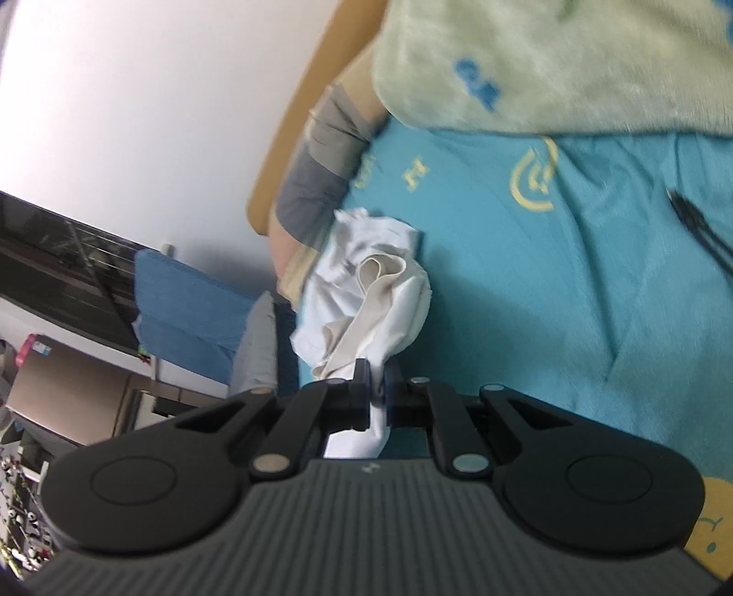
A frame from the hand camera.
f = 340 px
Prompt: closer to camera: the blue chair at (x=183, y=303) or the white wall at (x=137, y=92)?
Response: white wall

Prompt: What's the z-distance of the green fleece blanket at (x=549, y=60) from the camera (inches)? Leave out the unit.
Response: 6.7

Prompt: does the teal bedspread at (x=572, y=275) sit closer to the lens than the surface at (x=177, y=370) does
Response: yes

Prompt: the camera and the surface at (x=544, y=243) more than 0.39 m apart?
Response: no

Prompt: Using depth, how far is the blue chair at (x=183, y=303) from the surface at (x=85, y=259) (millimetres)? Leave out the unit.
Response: 718

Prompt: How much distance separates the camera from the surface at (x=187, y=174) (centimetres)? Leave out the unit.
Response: 102.5

